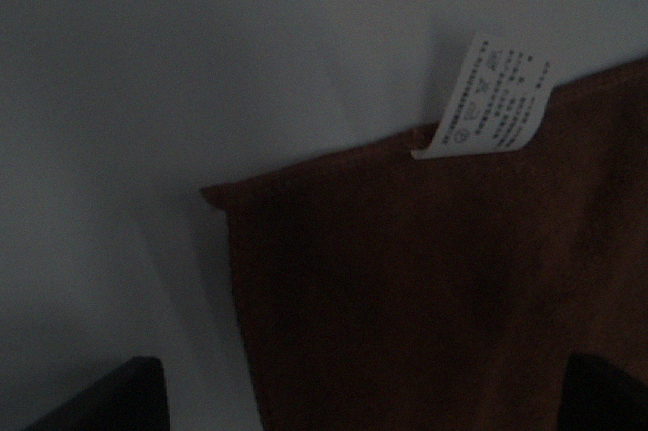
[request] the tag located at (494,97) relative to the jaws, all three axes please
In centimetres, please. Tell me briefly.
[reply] 3.1 centimetres right, 5.9 centimetres up and 3.1 centimetres forward to get there.
